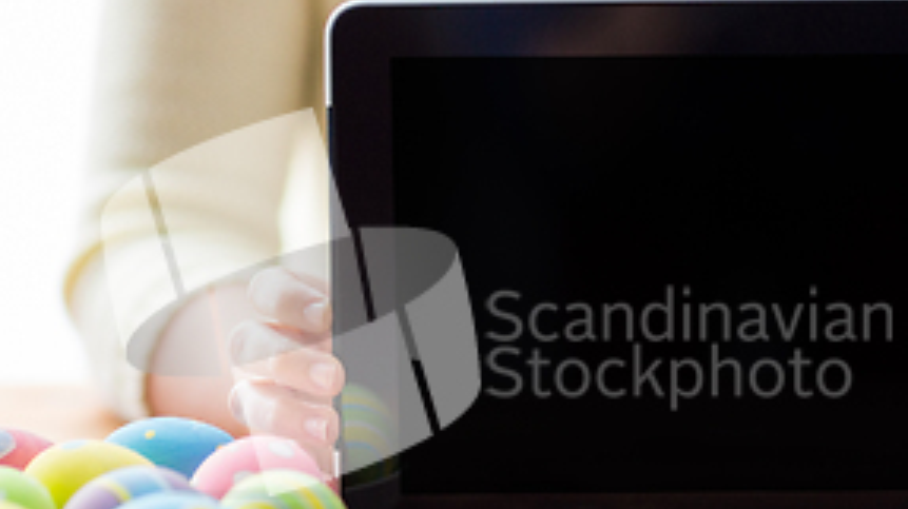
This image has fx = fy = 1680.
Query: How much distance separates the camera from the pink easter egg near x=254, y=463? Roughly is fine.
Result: around 24 inches
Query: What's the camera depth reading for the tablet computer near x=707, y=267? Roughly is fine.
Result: around 25 inches
